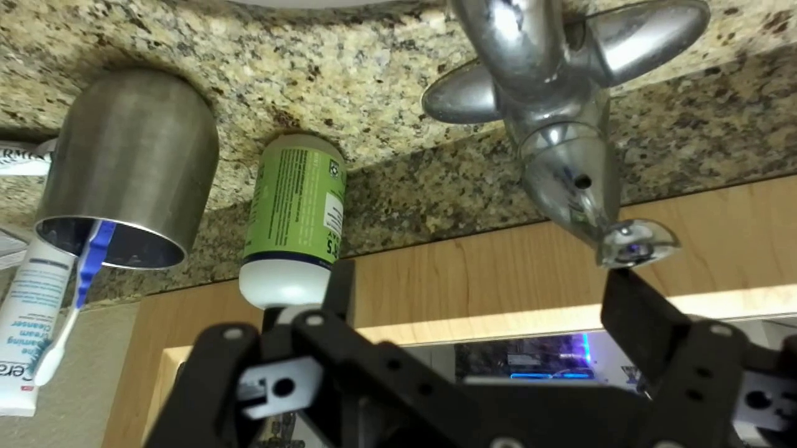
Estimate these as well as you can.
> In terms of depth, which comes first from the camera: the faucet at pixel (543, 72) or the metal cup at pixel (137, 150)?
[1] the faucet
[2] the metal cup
1
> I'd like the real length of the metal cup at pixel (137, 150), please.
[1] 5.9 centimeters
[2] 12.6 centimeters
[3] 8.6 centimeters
2
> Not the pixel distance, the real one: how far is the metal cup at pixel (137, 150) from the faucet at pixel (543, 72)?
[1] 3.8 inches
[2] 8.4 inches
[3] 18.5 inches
2
